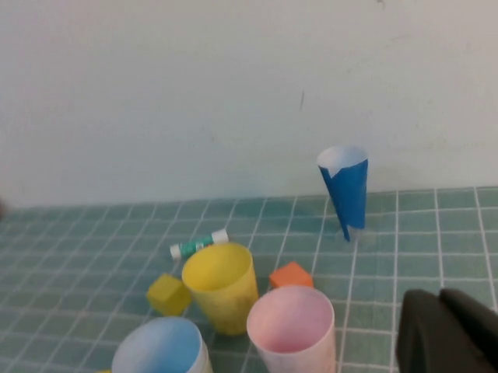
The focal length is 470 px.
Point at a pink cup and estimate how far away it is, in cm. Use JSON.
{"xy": [291, 325], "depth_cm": 47.1}
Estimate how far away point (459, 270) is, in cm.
53.4
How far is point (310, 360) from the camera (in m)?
0.400
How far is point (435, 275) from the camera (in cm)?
53.6
